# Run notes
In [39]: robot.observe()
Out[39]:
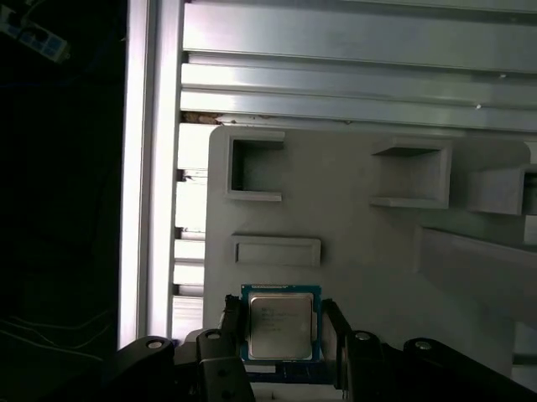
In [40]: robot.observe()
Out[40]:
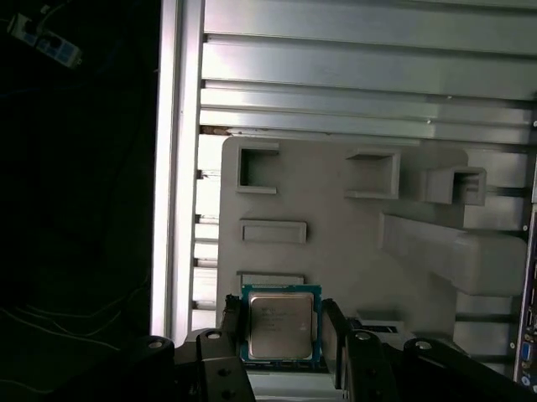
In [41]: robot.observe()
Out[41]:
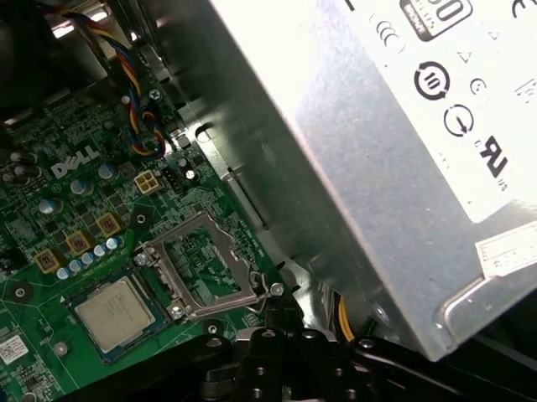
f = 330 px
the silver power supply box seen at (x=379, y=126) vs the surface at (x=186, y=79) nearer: the silver power supply box seen at (x=379, y=126)
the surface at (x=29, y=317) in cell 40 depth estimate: 1165 mm
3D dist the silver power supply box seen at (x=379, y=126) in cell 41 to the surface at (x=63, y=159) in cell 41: 184 mm
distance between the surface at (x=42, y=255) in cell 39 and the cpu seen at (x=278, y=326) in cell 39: 1180 mm
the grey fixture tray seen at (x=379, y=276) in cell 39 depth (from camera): 225 mm
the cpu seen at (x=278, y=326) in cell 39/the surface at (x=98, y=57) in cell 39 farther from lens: the surface at (x=98, y=57) in cell 39
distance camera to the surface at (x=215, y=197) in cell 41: 193 mm
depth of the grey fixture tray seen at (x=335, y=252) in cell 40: 294 mm
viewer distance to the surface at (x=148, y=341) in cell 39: 105 mm
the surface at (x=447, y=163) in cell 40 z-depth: 293 mm
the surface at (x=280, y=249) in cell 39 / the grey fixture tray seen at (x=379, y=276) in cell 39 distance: 71 mm
